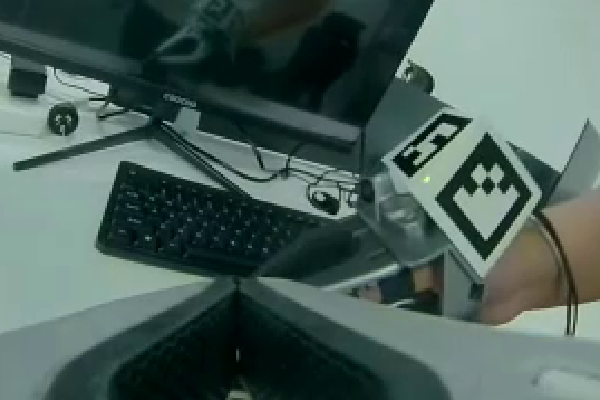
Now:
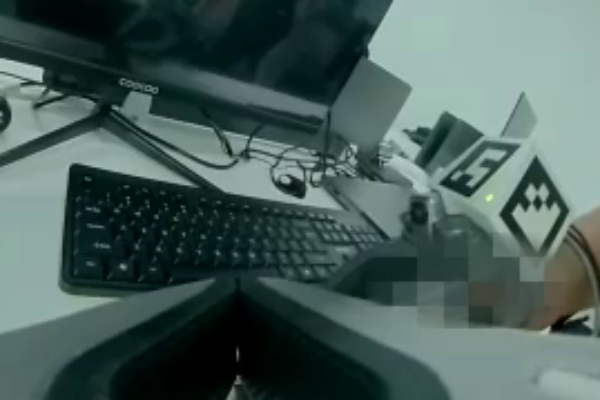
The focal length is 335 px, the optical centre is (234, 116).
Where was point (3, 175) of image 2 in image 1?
[67, 164]
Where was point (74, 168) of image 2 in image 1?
[123, 164]
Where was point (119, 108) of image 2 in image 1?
[170, 123]
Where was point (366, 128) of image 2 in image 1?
hidden
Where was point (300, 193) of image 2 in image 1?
[332, 209]
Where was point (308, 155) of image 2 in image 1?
[349, 178]
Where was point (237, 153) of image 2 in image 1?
[275, 169]
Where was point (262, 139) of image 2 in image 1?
[301, 159]
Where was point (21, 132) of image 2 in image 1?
[85, 135]
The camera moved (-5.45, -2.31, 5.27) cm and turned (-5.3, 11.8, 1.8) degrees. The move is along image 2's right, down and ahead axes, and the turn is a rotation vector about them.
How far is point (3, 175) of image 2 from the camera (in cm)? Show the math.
Same point in image 1: (67, 164)
Lens distortion: too large to triangulate
Estimated depth ≈ 27.3 cm
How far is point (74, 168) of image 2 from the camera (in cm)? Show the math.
Same point in image 1: (123, 164)
Lens distortion: too large to triangulate
Estimated depth ≈ 30.9 cm
